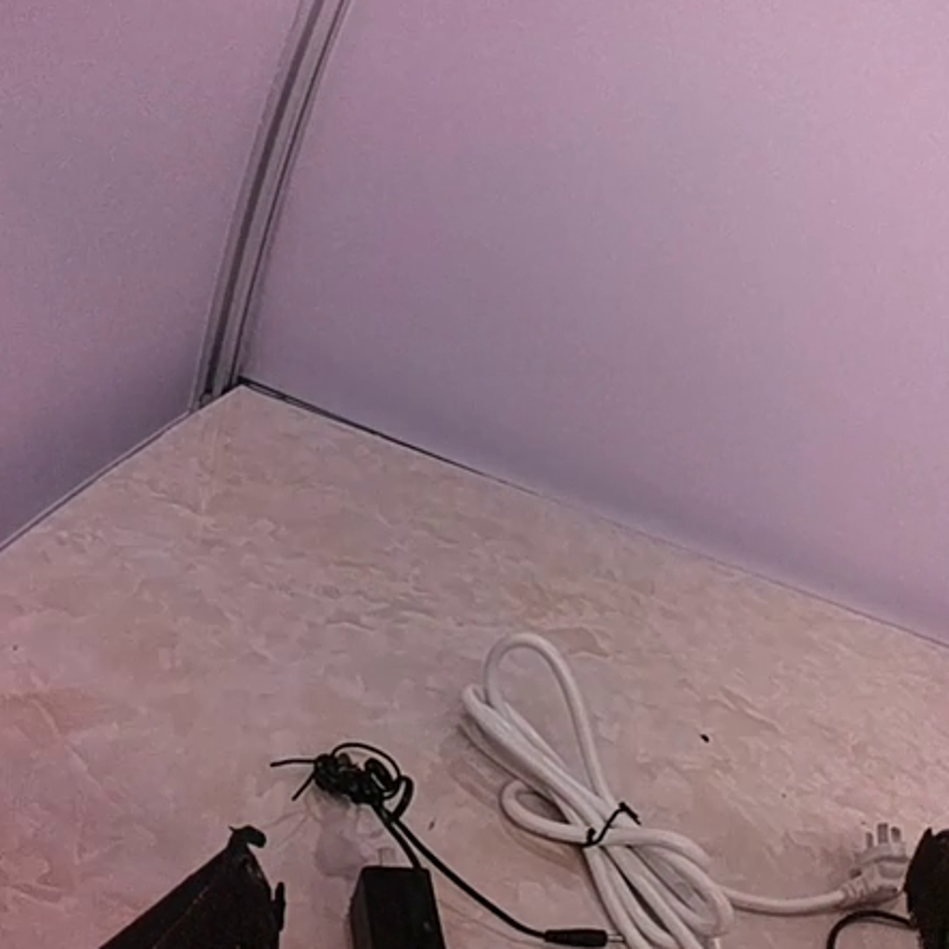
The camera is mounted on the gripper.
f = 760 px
Q1. Moving straight at a fixed speed, which of the white plug at 877,864 or the small black adapter at 400,939 would take the camera more seconds to touch?
A1. the white plug

Q2. If a wipe transition reveals the image starting from the right edge, is the gripper revealed before or after the small black adapter at 400,939?
A2. before

Q3. If this photo were flipped horizontally, left to right, would the small black adapter at 400,939 be on the left or right side of the white plug at 877,864?
A3. right

Q4. Suppose another picture is butted against this photo's right edge. Is the white plug at 877,864 nearer that shared border than the opposite edge?
A4. yes

